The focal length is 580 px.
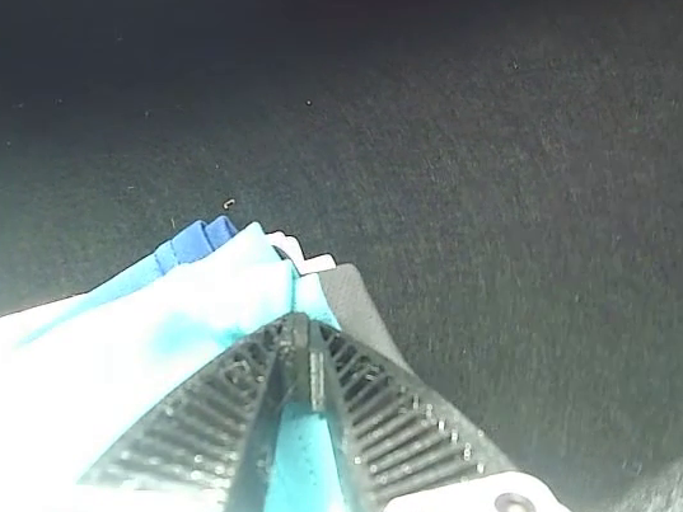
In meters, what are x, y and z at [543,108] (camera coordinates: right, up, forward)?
(0.081, 0.059, 0.233)

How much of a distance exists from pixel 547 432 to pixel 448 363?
0.039 metres

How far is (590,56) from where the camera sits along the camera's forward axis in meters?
0.242

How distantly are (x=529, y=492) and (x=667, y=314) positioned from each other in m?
0.161

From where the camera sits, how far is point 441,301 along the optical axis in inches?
8.02

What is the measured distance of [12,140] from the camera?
0.656 feet

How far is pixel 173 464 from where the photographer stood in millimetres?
87

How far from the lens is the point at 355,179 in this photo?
21.3cm

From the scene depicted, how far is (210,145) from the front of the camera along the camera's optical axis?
0.209 m

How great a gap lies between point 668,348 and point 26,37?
0.260 meters

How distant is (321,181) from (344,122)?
1.04 inches

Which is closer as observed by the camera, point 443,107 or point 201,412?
point 201,412

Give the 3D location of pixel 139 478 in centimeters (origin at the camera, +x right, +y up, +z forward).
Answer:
(-2.9, -3.2, 8.4)

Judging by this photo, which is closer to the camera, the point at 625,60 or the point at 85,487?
the point at 85,487

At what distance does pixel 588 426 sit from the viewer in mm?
198

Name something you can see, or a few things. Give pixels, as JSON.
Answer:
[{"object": "cyan shirt", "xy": [84, 343]}]

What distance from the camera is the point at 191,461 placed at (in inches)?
3.44

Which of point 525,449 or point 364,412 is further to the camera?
point 525,449
